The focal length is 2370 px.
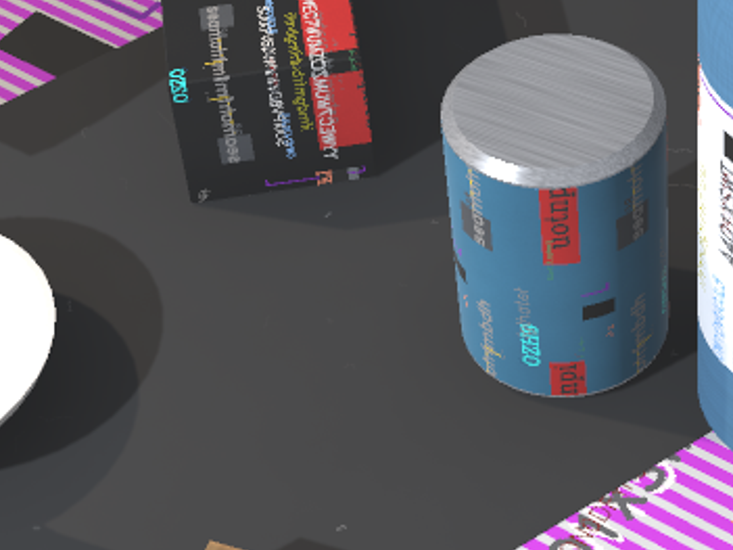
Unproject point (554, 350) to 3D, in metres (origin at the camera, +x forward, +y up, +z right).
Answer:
(0.813, -0.026, 0.064)

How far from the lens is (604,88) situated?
78.1 centimetres

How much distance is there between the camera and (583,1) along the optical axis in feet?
3.226

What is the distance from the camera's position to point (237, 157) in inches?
35.66

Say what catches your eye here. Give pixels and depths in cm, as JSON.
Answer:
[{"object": "can", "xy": [558, 212], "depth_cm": 76.5}]

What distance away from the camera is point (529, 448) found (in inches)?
32.31

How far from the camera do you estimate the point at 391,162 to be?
36.49 inches

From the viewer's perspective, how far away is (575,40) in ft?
2.620

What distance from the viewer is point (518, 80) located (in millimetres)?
787

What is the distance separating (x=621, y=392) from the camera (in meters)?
0.834
